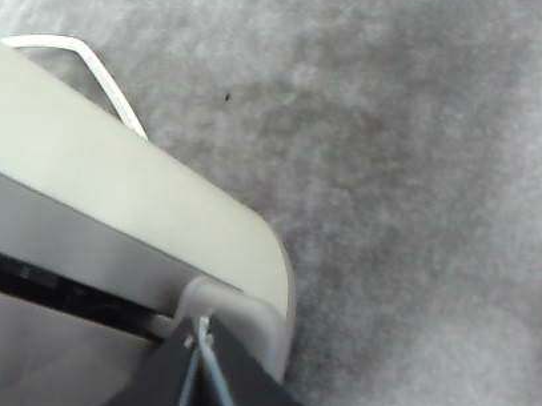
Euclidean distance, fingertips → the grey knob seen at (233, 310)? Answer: 1.3 in
